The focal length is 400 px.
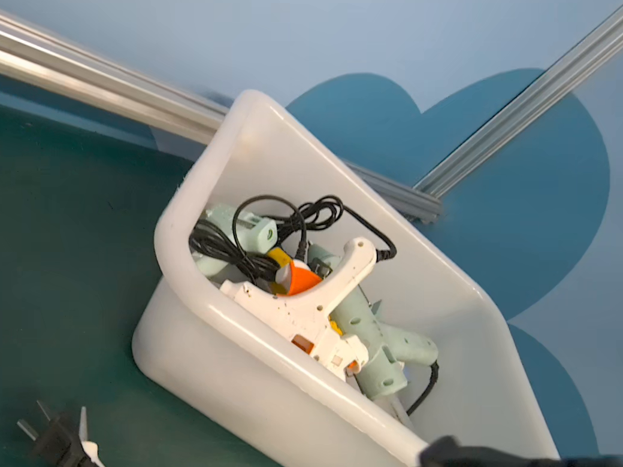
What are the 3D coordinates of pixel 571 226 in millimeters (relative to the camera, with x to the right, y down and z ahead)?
(377, -1, 748)

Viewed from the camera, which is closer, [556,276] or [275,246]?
[275,246]

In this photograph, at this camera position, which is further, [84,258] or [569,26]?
[569,26]

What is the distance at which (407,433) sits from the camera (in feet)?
0.786

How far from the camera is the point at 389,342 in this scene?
0.397 m

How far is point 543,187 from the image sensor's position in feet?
2.543

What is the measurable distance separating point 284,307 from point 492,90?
564mm

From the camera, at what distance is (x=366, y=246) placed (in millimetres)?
347

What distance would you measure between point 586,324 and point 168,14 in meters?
0.703

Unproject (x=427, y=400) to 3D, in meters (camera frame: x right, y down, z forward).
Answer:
(0.127, 0.183, 0.494)

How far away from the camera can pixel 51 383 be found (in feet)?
0.695

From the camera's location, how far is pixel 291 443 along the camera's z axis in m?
0.265

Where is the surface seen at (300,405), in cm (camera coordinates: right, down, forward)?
(-0.7, 9.4, 23.2)

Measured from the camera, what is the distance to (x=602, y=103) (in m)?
0.753

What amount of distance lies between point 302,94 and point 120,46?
0.765ft

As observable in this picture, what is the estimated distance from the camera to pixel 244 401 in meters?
0.243

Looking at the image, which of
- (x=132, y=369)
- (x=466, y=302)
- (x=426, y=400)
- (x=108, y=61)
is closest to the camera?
(x=132, y=369)

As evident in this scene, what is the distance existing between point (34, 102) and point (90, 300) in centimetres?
18.6

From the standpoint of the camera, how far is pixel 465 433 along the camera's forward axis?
44.0 centimetres

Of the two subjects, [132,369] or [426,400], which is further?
[426,400]

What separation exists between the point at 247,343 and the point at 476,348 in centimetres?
38.2

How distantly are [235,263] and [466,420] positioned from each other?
11.46 inches

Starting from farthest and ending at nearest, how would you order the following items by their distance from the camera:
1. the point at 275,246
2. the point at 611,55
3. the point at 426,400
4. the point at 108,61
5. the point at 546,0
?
the point at 611,55
the point at 546,0
the point at 426,400
the point at 275,246
the point at 108,61
